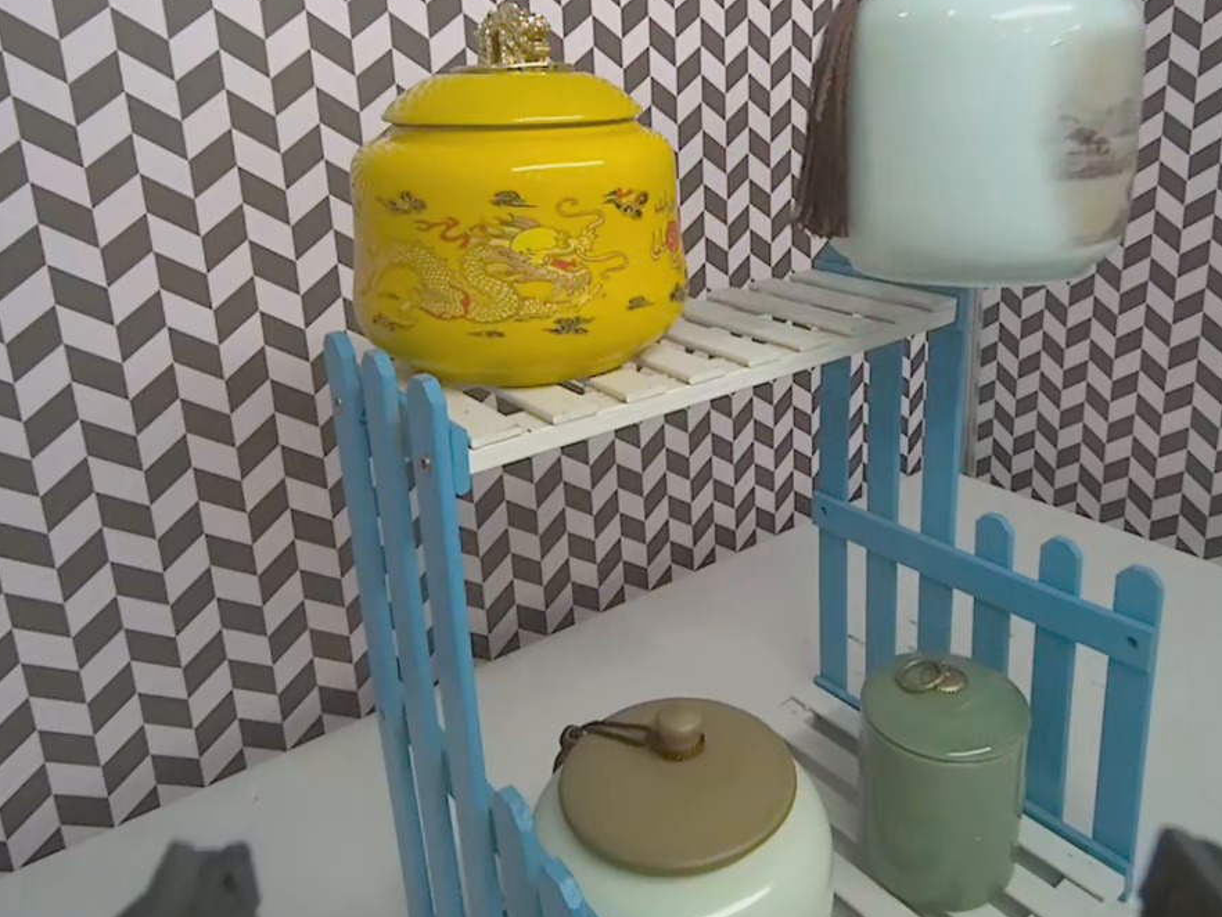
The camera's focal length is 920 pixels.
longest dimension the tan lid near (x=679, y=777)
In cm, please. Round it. 10
